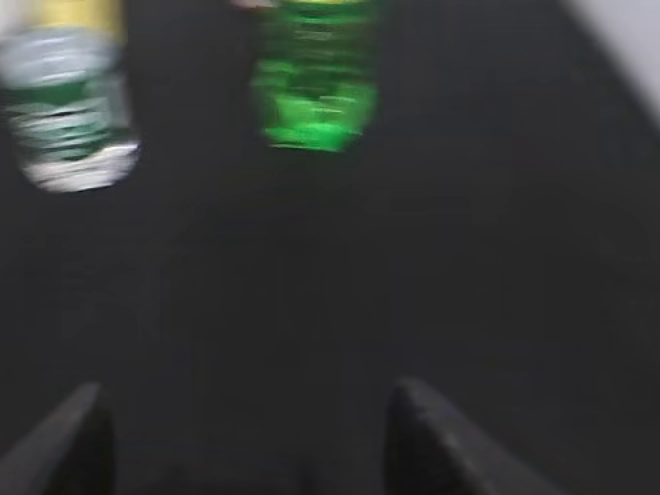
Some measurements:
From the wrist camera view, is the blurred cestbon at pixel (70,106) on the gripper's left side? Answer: Yes
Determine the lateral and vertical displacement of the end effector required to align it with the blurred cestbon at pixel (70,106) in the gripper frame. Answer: Left 8.8 cm and up 2.3 cm
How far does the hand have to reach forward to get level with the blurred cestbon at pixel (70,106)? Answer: 24.7 cm
